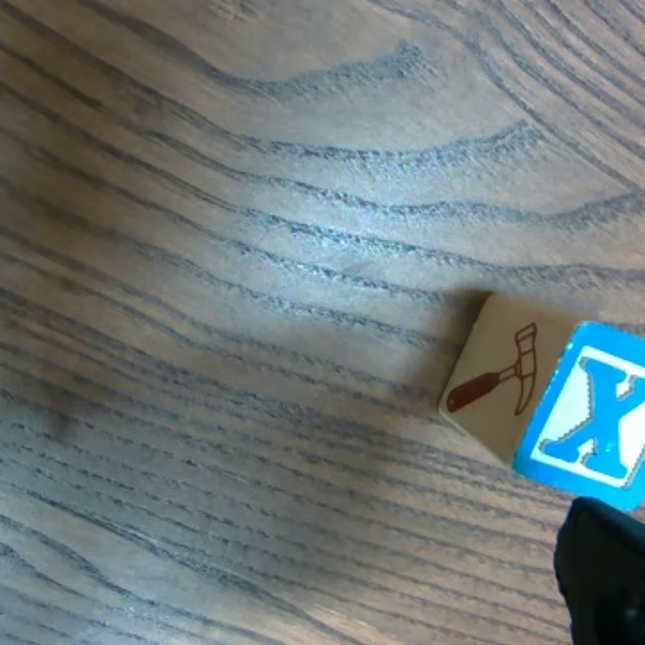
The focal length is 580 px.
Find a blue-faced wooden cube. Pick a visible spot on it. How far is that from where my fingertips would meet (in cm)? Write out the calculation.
Where the fingertips would meet: pixel (244, 529), depth ≈ 9.5 cm
Blue-faced wooden cube: pixel (568, 393), depth ≈ 10.4 cm
Forward = object depth - fingertip depth = 10.4 - 9.5 = 0.9 cm
Right of the fingertips ≈ 5.8 cm
Down from the fingertips ≈ -2.1 cm
Total distance = sqrt(forward^2 + right^2 + down^2) = sqrt(0.9^2 + 5.8^2 + (-2.1)^2) = 6.2 cm
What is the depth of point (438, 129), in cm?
12.2
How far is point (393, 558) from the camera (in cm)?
14.2
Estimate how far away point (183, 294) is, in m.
0.122
